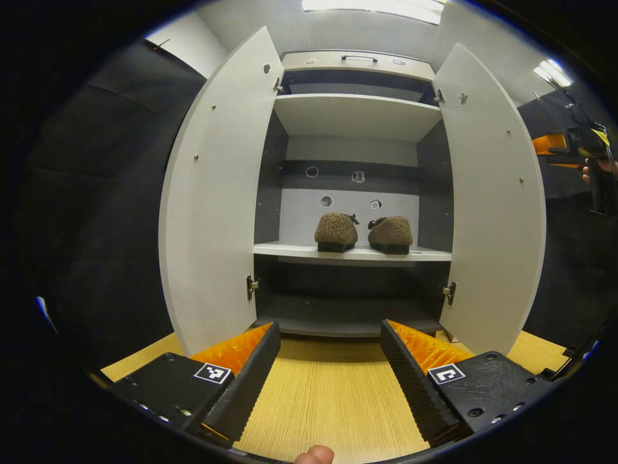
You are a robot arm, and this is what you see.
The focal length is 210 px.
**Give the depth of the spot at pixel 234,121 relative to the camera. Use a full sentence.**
The camera sees the spot at pixel 234,121 at a depth of 0.314 meters.

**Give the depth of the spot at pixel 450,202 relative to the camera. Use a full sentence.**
The camera sees the spot at pixel 450,202 at a depth of 0.421 meters.

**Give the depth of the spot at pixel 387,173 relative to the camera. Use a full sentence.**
The camera sees the spot at pixel 387,173 at a depth of 0.658 meters.

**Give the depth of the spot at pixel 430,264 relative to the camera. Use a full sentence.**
The camera sees the spot at pixel 430,264 at a depth of 0.521 meters.

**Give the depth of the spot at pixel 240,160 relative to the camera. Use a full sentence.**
The camera sees the spot at pixel 240,160 at a depth of 0.375 meters.

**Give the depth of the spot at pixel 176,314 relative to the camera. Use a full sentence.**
The camera sees the spot at pixel 176,314 at a depth of 0.204 meters.

